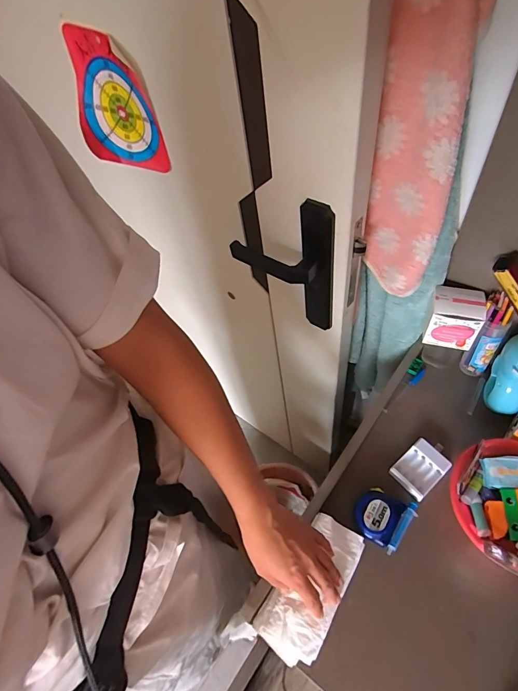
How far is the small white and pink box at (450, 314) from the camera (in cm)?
61.4
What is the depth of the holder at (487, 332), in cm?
63.3
